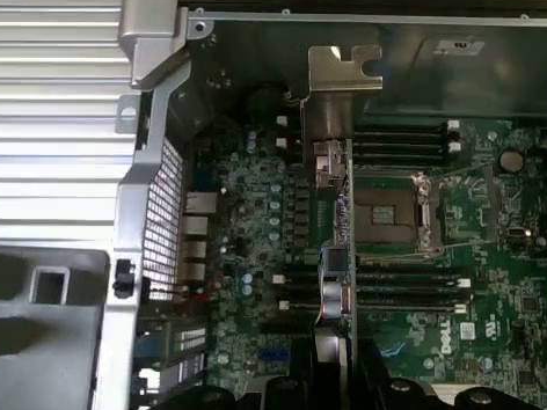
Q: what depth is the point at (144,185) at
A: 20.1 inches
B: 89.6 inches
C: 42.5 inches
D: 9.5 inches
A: D
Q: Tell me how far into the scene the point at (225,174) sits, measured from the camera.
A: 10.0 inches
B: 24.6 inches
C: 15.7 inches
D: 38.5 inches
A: C
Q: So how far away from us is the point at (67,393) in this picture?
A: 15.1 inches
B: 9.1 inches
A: A
